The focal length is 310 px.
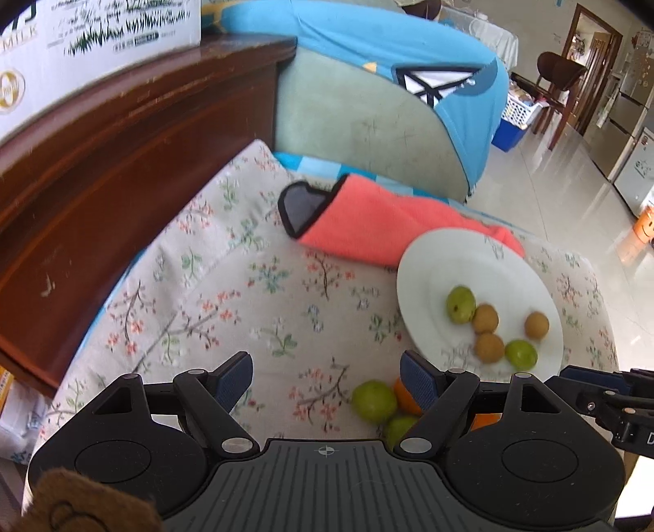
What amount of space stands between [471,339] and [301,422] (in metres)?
0.168

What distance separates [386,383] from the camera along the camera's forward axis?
0.231m

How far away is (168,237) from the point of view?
0.253m

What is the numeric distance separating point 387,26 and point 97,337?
17.82 inches

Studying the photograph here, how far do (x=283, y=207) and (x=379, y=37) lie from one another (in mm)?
257

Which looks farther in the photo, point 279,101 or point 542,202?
point 542,202

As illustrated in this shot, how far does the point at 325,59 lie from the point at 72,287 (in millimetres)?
399

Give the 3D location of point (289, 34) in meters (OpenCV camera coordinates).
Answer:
(-0.054, -0.346, 0.320)

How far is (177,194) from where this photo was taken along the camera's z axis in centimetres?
26.9

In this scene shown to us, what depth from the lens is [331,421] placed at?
0.682 feet

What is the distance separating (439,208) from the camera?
13.74 inches

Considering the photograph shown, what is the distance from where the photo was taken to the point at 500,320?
10.92 inches

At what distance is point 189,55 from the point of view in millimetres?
207

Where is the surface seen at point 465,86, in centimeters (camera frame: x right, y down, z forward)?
(17.4, -24.7, 29.7)

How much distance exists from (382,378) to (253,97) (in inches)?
13.85

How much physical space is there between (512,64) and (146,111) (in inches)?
101.44

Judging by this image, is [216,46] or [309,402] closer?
[309,402]

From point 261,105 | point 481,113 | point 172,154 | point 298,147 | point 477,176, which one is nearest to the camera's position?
point 172,154

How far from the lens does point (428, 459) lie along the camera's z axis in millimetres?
54

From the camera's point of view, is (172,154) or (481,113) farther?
(481,113)

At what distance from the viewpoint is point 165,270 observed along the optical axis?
245mm

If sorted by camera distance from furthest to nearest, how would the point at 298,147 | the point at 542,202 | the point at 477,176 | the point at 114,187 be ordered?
1. the point at 542,202
2. the point at 298,147
3. the point at 477,176
4. the point at 114,187

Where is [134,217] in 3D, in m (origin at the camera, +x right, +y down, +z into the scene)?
(-0.169, -0.057, 0.223)
